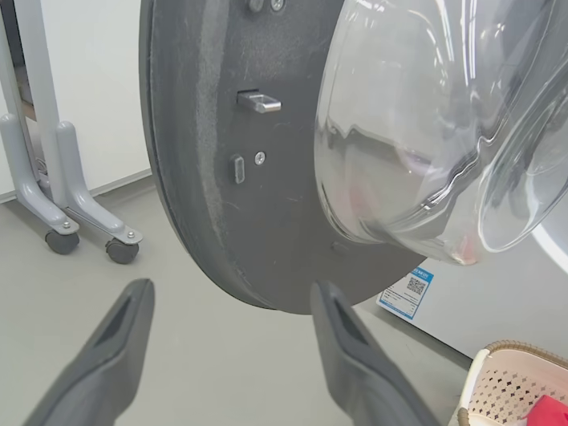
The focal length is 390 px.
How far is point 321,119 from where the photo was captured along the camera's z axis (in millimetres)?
222

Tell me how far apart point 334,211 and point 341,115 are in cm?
7.6

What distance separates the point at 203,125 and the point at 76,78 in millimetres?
626

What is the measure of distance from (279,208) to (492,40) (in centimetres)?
13.9

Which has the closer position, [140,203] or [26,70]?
[26,70]

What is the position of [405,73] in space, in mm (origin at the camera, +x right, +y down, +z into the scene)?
(60, -70, 208)

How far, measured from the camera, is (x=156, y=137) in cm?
18.3

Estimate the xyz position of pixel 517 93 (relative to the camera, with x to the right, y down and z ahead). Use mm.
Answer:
(123, -63, 223)

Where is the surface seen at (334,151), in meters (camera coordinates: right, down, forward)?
(0.028, -0.035, 0.231)

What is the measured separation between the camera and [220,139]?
0.18 meters

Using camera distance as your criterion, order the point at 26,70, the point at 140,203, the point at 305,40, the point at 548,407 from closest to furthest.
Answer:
the point at 305,40 < the point at 548,407 < the point at 26,70 < the point at 140,203

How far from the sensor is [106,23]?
2.223 ft

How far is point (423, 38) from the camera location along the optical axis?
0.20 m

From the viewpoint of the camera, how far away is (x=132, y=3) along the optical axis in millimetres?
693

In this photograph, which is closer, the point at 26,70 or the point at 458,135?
the point at 458,135

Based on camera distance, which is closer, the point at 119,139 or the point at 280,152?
the point at 280,152

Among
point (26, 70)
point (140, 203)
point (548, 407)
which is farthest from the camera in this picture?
point (140, 203)

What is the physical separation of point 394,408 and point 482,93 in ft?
0.65

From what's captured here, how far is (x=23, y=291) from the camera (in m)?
0.64

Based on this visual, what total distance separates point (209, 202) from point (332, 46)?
10.0 centimetres

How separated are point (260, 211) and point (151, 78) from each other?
3.68 inches

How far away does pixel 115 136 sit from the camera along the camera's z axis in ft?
2.61

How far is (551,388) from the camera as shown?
52.5 centimetres
